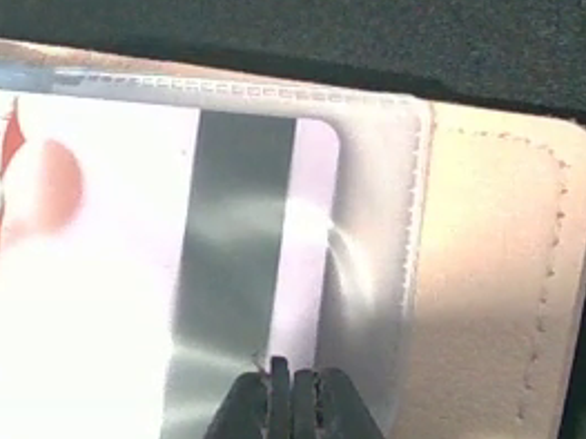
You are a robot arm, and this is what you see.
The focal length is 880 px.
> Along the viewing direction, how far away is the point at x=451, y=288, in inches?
Roughly 3.7 in.
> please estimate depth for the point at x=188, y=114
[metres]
Roughly 0.106 m.
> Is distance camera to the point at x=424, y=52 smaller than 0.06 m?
Nope.
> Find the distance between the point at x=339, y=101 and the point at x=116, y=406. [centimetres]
Roughly 4.6 cm.
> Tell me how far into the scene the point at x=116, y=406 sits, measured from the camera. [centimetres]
Roughly 11.0 cm.
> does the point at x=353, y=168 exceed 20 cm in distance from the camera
Nope.
